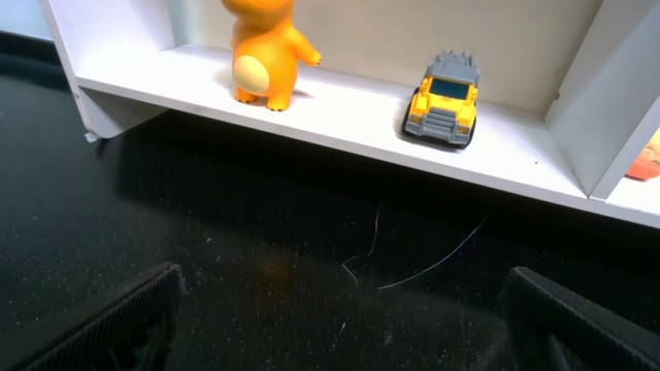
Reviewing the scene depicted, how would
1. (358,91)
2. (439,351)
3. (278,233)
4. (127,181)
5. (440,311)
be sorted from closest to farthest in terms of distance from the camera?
(439,351)
(440,311)
(278,233)
(127,181)
(358,91)

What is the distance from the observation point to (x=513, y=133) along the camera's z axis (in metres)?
0.355

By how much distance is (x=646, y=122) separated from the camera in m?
0.226

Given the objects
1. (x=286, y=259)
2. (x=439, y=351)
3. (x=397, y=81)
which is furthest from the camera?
(x=397, y=81)

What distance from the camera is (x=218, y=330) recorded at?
0.239 meters

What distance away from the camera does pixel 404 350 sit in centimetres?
23.9

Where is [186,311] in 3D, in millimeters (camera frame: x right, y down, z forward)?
(-102, 94, 249)

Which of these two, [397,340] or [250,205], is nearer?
[397,340]

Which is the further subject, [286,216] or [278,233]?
[286,216]

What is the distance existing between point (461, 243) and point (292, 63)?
0.810 feet

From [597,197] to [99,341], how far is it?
13.08 inches

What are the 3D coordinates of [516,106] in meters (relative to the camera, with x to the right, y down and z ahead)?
(0.247, -0.101, 0.424)

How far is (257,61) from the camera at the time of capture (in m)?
0.312

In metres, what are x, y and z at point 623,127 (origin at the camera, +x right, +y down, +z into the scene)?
(0.222, -0.043, 0.244)

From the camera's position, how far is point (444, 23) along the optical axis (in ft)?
1.306

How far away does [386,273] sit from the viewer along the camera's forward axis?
29.7cm

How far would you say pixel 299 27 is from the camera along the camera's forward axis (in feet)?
1.504

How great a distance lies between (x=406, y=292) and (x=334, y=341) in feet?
0.258

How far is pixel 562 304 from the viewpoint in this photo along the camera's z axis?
7.4cm

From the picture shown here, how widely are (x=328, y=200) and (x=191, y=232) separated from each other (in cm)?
14.8

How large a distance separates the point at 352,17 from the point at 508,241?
0.327m

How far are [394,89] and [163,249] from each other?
33.0cm

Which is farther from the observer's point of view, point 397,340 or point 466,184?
point 466,184
